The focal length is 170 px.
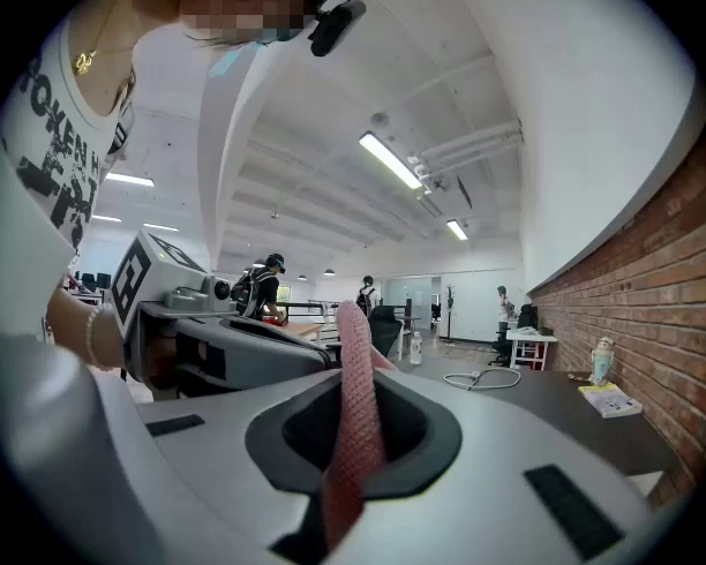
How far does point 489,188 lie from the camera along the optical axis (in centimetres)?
247.6

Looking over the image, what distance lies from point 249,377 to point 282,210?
198.20 inches

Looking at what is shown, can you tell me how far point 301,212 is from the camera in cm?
465.3

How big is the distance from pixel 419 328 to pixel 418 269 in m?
2.145

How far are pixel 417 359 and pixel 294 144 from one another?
305.8 centimetres

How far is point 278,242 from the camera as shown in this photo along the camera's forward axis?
5823 millimetres

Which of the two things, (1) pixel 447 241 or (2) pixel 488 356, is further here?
(1) pixel 447 241

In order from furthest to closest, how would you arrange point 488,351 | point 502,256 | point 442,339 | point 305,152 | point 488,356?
point 442,339
point 502,256
point 488,351
point 488,356
point 305,152

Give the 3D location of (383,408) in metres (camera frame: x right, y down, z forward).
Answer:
(0.015, 0.064, 0.076)

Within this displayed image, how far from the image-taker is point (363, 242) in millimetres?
6196

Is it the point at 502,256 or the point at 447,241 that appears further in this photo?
the point at 447,241

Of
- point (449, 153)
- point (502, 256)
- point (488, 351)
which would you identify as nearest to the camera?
point (449, 153)

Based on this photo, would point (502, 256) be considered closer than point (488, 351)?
No

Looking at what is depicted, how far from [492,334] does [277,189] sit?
678.3 centimetres

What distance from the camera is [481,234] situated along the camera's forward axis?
4.425 meters

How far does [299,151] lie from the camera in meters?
2.248

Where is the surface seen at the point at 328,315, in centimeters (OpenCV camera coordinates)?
(-53.6, 70.8, 367.0)

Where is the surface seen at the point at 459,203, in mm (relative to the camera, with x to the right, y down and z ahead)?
(1911, -1426, 2635)

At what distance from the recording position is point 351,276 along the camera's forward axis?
21.027ft

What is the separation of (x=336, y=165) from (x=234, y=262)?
5164 mm

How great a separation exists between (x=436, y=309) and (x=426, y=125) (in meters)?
5.400

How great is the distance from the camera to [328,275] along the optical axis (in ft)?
20.982

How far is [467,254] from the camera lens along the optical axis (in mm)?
4911
